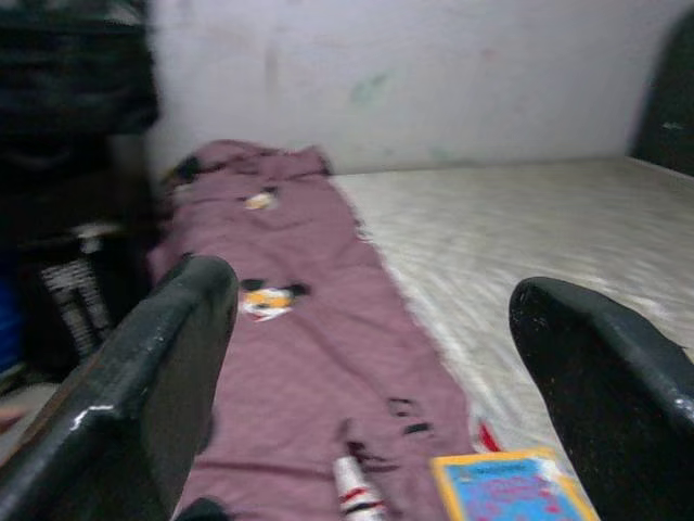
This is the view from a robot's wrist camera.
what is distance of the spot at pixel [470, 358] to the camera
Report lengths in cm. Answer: 67.5
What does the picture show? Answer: Two dark gripper fingers reach over a mauve cloth with cartoon prints, with a striped white tube-like object and a blue and yellow item near the front.
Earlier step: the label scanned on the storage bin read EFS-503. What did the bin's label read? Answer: EFS-503
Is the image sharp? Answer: No, it's rather blurry
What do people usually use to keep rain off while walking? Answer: An umbrella
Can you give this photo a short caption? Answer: A gripper's view along a cartoon-print cloth beside a pale wall.
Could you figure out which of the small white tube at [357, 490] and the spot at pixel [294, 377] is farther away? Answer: spot at pixel [294, 377]
